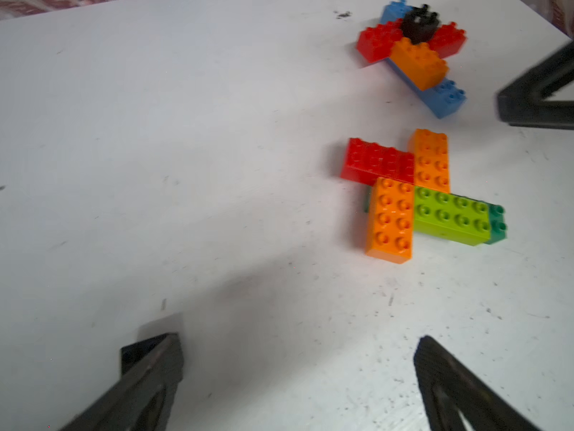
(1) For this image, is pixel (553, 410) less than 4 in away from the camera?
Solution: No
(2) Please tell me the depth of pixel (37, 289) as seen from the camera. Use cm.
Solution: The estimated depth of pixel (37, 289) from the camera is 20.3 cm.
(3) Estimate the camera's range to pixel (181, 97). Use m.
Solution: From the lens, pixel (181, 97) is about 0.288 m away.
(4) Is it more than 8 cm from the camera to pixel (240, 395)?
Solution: Yes
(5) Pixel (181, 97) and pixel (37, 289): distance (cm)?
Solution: A straight line from pixel (181, 97) to pixel (37, 289) would be 21.8 cm long.
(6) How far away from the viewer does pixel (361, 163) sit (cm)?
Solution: The depth of pixel (361, 163) is 21.4 cm.
